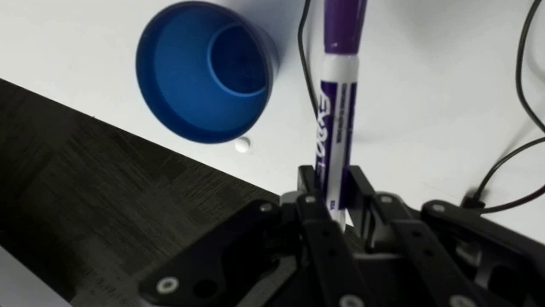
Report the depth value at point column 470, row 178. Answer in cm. 25 cm
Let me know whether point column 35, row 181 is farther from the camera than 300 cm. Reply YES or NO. NO
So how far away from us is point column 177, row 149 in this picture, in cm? 28 cm
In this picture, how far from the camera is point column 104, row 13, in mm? 252 mm
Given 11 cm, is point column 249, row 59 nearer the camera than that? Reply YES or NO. NO
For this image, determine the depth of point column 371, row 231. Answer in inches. 5 in
